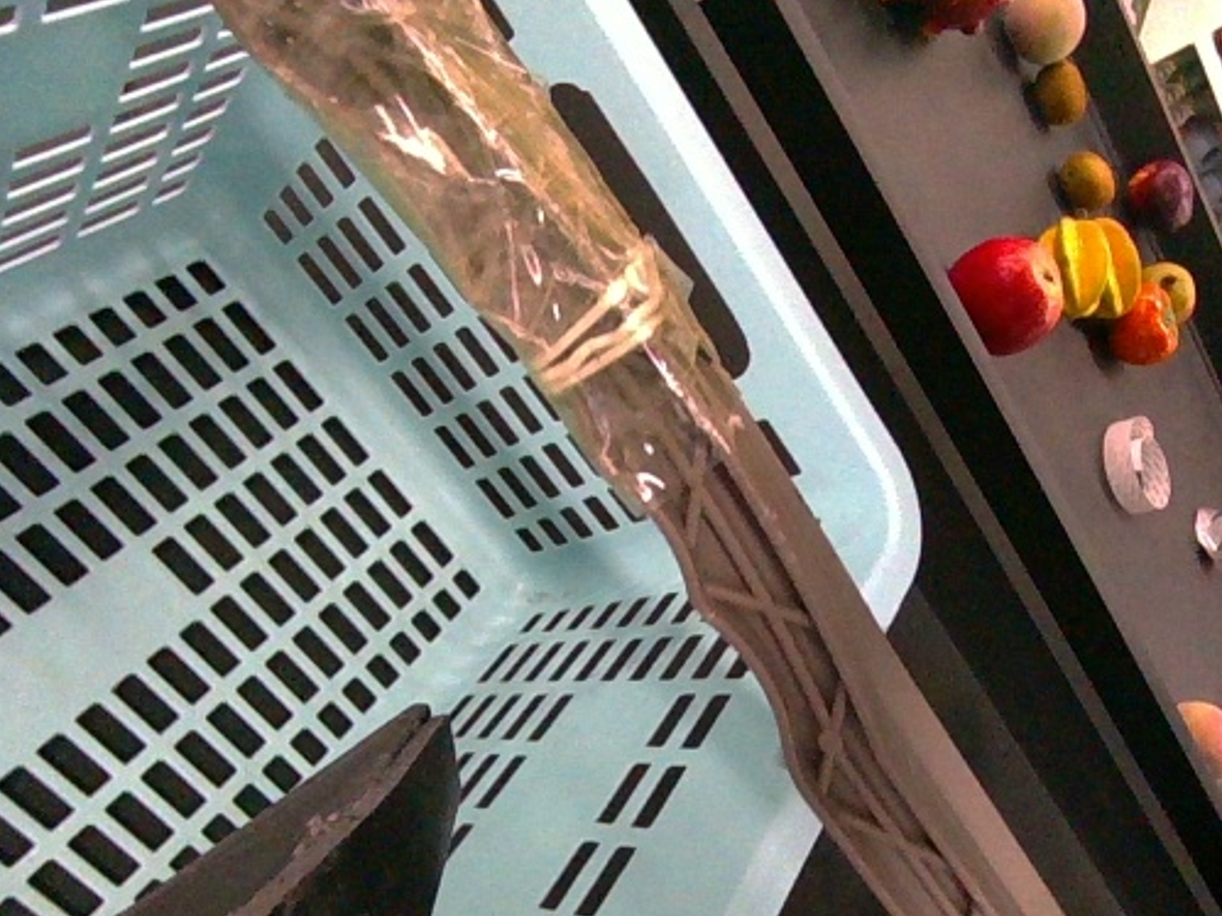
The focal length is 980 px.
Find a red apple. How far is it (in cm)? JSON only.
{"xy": [1007, 277], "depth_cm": 80.0}
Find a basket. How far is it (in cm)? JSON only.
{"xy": [282, 505], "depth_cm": 38.1}
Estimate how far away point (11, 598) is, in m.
0.31
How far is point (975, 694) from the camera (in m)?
0.75
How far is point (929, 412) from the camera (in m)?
0.64
